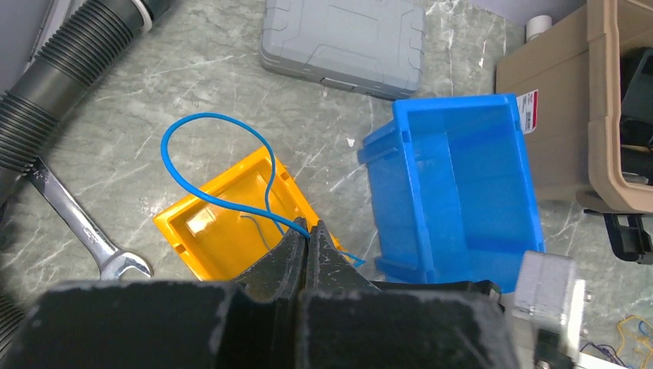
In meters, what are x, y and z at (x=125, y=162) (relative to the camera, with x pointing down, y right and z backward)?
(-0.025, -0.209, -0.345)

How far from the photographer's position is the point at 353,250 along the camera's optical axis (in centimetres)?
40.9

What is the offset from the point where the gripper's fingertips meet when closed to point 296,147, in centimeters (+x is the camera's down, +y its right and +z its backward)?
(-6.5, -2.9, -25.2)

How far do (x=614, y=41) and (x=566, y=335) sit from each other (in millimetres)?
328

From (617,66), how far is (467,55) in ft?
0.661

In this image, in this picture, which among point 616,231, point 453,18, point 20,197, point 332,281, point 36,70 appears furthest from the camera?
point 453,18

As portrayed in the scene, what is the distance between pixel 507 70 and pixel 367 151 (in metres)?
0.258

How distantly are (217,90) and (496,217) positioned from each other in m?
0.364

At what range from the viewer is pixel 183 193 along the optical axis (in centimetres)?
35.9

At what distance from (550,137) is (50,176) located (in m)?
0.541

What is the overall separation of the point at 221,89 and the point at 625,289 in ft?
2.274

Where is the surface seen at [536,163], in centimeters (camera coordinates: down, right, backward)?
(-2.9, 25.9, -40.5)

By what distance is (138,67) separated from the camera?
1.173ft

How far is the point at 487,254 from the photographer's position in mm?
426

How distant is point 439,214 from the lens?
44.7 cm

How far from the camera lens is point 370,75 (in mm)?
388

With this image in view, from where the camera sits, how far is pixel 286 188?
31.3 cm

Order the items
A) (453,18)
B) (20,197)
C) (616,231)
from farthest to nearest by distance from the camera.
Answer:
1. (453,18)
2. (616,231)
3. (20,197)

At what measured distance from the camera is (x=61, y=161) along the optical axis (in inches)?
12.92

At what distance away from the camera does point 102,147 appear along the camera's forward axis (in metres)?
0.340

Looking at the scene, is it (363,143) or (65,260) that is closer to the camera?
(65,260)

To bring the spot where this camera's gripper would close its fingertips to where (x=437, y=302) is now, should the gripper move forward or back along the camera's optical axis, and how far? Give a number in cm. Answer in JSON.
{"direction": "back", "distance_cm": 11.6}

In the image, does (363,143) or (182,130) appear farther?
(363,143)

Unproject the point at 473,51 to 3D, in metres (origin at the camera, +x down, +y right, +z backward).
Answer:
(-0.204, 0.223, -0.497)

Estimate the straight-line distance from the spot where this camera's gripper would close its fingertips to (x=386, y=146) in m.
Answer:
0.216

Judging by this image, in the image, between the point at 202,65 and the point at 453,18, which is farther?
the point at 453,18

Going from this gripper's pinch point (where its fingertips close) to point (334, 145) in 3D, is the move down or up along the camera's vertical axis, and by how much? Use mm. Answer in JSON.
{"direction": "up", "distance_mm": 68}
